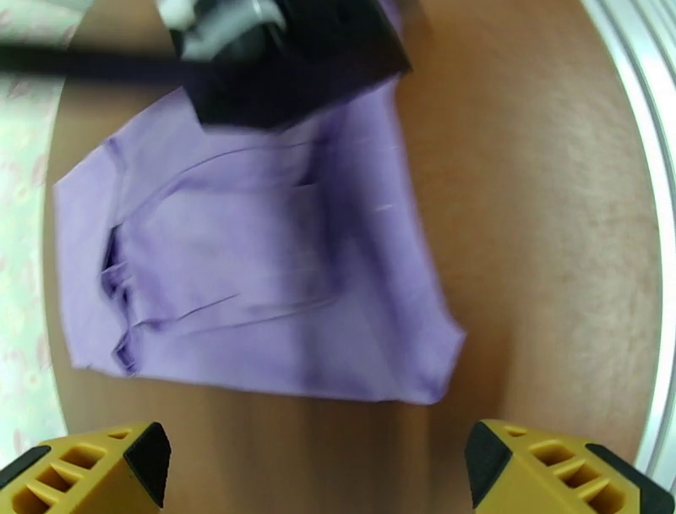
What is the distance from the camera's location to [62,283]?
1.222ft

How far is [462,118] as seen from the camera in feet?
0.467

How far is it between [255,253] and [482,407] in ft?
0.473

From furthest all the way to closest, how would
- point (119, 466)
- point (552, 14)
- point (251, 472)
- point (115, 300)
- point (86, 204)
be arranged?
point (86, 204)
point (115, 300)
point (251, 472)
point (552, 14)
point (119, 466)

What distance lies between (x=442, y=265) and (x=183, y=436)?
235 mm

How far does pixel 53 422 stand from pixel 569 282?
2.317ft

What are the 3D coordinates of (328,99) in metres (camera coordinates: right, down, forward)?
(0.001, -0.036, 0.071)

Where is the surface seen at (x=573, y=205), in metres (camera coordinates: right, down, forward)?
(0.105, -0.026, 0.120)

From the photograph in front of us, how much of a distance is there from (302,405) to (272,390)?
0.069 ft

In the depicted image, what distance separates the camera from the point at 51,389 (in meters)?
0.440

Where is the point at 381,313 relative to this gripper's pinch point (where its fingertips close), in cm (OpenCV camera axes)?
(2.4, -2.7, 7.4)

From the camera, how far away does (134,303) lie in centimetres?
26.9

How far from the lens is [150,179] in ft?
0.831

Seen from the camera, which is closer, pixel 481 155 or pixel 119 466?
pixel 119 466

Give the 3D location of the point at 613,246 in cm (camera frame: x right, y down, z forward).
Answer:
(12.3, -0.9, 11.1)

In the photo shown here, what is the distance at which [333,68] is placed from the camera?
0.059 m

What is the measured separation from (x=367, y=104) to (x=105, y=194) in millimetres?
275

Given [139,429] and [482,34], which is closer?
[139,429]

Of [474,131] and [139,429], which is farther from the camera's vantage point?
[474,131]

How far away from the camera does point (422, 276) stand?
0.154 metres

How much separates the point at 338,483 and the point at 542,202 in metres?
0.182

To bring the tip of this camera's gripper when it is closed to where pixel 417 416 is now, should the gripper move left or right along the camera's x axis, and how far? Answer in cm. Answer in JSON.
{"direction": "right", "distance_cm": 4.2}

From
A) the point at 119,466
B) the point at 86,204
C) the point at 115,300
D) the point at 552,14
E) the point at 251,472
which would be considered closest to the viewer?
the point at 119,466

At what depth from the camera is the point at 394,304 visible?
16.1 cm

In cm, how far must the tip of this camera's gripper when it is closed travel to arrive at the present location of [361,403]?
8.4

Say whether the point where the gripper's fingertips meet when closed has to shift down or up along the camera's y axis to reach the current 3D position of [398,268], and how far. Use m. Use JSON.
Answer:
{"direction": "up", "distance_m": 0.047}

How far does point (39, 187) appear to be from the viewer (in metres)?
0.452
